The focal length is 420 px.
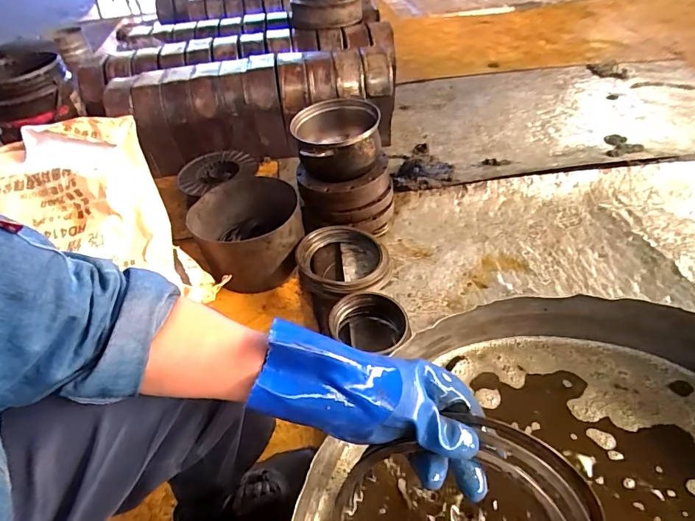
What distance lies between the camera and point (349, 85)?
50.88 inches

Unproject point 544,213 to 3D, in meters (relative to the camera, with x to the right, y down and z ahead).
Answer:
(0.525, -0.125, 1.123)

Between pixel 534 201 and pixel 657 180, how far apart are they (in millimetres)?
397

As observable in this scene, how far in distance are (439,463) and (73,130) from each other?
996mm

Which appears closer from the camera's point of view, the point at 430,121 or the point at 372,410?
the point at 372,410

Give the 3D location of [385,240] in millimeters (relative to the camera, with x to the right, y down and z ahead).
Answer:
(95, -49, 1051)

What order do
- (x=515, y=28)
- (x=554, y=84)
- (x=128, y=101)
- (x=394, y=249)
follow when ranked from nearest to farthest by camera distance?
(x=394, y=249), (x=128, y=101), (x=554, y=84), (x=515, y=28)

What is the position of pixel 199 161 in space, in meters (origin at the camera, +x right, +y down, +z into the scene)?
(-0.455, -0.304, 1.284)

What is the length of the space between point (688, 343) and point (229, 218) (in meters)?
0.952

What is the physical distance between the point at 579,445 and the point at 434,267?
1.896ft

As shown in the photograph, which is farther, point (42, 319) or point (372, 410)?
point (372, 410)

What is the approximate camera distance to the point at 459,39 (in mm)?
2334

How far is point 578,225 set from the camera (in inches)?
43.50

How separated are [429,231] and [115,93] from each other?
3.668ft

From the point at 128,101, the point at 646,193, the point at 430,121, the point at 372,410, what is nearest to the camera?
the point at 372,410

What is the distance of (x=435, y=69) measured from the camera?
1875 mm

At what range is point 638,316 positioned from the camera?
1.571ft

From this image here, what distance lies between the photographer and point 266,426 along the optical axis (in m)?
0.616

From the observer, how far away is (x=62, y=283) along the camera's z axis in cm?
29.1

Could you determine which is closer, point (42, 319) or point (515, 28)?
point (42, 319)

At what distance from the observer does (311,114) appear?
3.415 feet

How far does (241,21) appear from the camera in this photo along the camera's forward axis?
1.803 meters

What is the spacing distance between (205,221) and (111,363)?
0.818 metres
